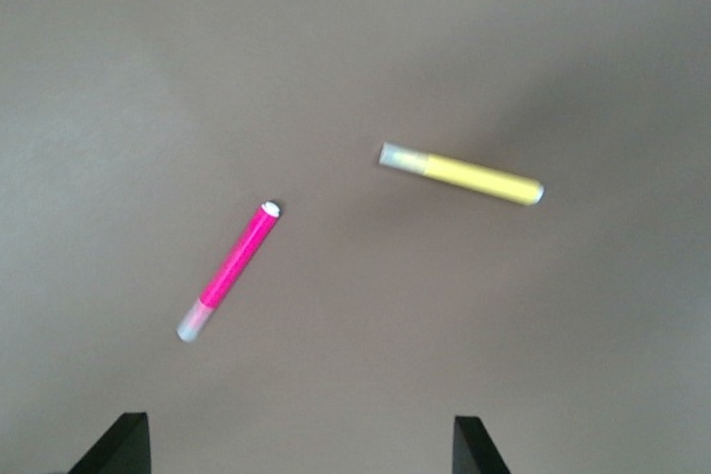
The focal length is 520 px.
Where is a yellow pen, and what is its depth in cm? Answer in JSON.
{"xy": [516, 188], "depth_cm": 40.8}
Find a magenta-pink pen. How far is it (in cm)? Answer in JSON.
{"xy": [264, 219], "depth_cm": 39.8}
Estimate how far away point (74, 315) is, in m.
0.41
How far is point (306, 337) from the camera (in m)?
0.44
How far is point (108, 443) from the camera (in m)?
0.13
